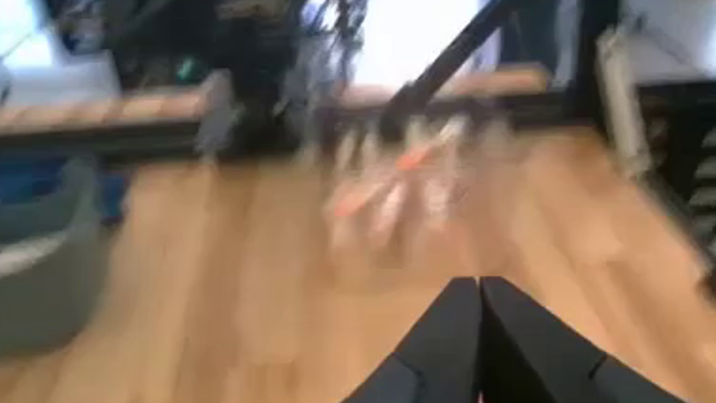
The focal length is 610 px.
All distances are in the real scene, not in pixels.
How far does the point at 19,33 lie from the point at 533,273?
412.2 cm

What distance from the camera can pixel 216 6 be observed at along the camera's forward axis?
1.487 ft

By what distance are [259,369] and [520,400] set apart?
35.7 cm

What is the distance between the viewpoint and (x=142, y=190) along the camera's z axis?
625 mm

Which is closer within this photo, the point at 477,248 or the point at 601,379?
the point at 601,379

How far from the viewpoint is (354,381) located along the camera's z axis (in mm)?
395

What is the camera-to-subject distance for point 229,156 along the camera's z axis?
668mm

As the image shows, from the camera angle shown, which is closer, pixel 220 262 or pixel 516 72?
pixel 220 262

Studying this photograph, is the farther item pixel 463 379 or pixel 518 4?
pixel 518 4

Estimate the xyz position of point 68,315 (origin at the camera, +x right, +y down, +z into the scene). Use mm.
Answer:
(-195, 77, 440)

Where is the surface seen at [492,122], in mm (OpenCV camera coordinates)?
(151, -89, 674)

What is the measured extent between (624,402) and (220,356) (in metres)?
0.392

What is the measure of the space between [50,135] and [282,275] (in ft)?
1.222

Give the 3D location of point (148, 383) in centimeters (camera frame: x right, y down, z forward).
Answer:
(-13.3, 11.7, 41.1)

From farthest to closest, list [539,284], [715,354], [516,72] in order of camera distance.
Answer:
[516,72]
[539,284]
[715,354]

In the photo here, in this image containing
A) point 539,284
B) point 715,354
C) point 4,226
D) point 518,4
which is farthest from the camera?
point 518,4

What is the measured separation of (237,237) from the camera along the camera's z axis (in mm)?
544

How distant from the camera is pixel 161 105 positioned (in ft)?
2.557

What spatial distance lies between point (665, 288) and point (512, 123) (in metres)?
0.293

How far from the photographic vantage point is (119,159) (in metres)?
0.669

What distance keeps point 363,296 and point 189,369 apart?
0.130m

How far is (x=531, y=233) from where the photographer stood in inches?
20.27

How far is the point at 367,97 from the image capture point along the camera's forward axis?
0.662 meters
